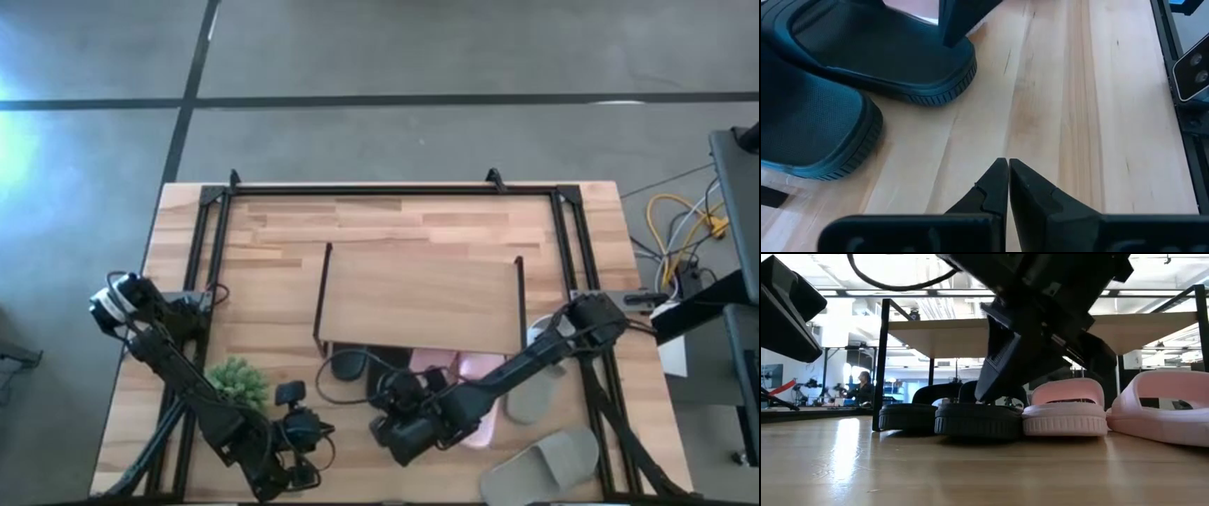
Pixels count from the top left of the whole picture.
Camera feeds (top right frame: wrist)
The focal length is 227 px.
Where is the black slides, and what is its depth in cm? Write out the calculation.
Pixel: (809, 126)
Endpoints: (779, 170), (825, 79)
Size in pixels = sqrt((825 - 779)^2 + (170 - 79)^2) = 102 px
Actual size: about 8.0 cm
Depth = focal length * actual size / size in pixels = 227 * 8.0 / 102 = 17.8 cm
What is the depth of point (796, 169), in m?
0.153
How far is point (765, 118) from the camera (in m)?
0.179
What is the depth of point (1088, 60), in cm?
23.6
